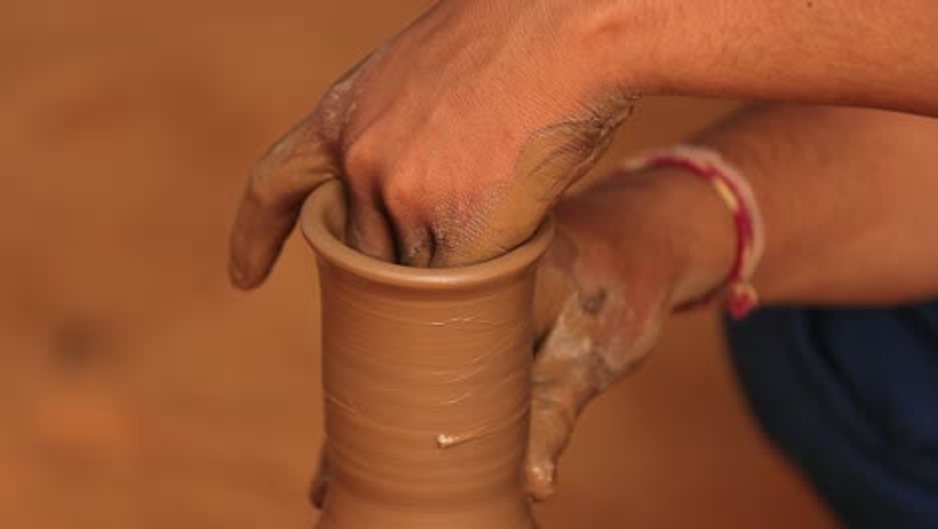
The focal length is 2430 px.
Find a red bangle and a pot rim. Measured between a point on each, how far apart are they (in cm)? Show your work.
Red bangle: pixel (740, 213), depth ~ 95.1 cm
Pot rim: pixel (399, 275), depth ~ 76.2 cm
Difference across the image ~ 13.0 cm
Depth difference = 95.1 - 76.2 = 18.9 cm
Total distance = sqrt(difference across the image**2 + depth difference**2) = sqrt(13.0**2 + 18.9**2) = 22.9 cm
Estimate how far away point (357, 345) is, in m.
0.789
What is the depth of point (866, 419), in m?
1.061
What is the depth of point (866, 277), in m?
0.993
